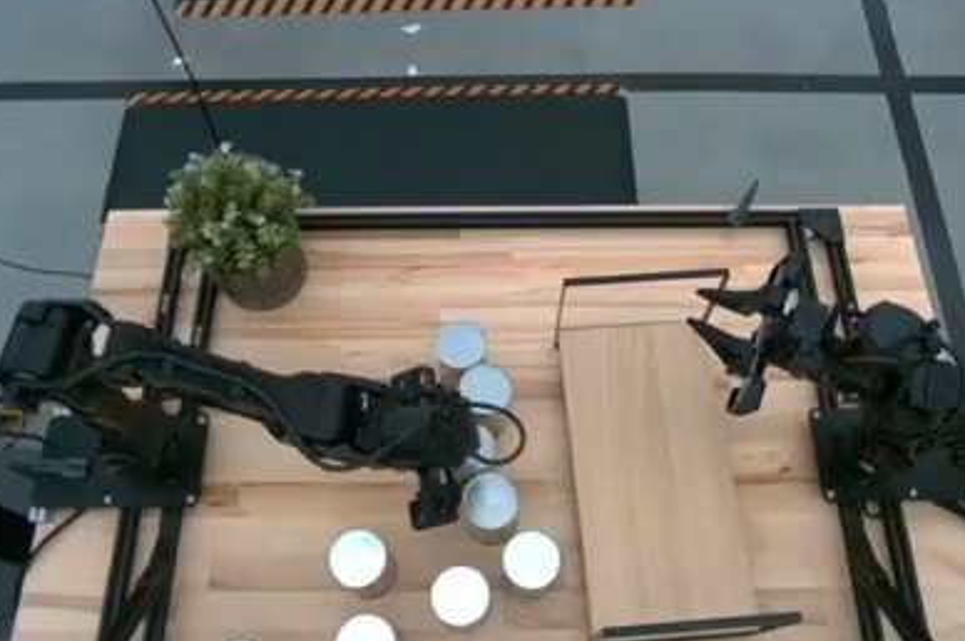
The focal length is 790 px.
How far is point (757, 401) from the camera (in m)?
0.82
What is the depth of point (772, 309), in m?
0.87
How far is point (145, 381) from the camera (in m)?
0.68
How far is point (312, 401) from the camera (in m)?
0.74
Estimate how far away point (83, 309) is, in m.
0.70
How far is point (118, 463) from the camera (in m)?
0.91
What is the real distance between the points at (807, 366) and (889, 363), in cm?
7.8
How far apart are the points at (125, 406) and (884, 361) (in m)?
0.78
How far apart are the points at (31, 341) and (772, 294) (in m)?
0.72
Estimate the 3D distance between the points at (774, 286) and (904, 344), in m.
0.14
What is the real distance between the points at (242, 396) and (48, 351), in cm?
16.3
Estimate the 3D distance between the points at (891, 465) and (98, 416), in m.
0.89
